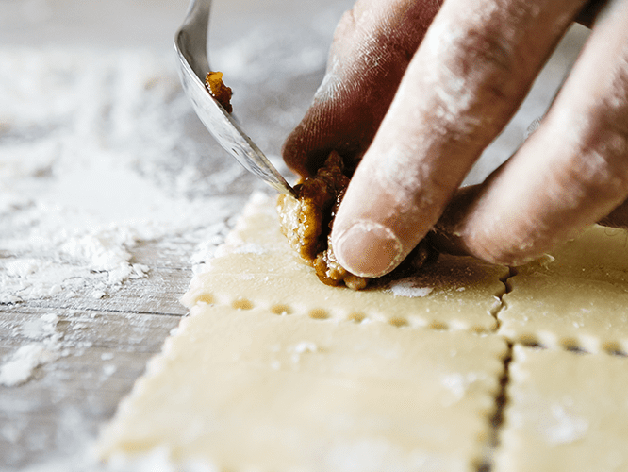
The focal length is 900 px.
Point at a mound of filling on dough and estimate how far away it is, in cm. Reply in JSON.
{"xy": [319, 226], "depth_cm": 18.0}
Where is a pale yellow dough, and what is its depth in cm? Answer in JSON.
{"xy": [302, 290], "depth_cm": 18.2}
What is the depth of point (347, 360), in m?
0.160
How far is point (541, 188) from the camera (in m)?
0.151
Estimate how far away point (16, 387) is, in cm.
15.8
